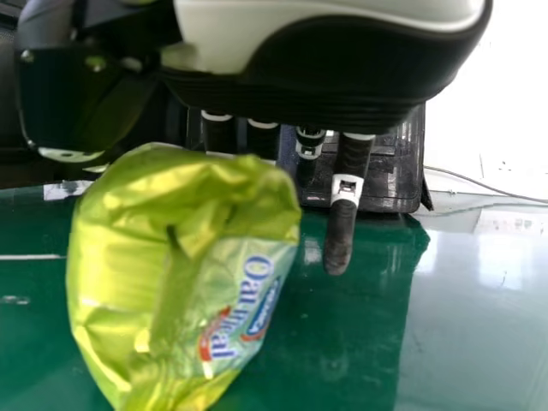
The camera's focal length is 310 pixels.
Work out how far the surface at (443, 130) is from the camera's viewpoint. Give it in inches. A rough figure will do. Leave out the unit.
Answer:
24
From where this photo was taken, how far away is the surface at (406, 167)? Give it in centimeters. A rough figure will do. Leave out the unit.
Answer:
25
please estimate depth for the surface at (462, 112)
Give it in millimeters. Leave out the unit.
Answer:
601
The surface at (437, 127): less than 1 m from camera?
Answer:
Yes
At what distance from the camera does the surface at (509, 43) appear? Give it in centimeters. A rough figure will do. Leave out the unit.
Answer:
55
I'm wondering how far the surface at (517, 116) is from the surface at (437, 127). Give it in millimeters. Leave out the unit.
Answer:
188
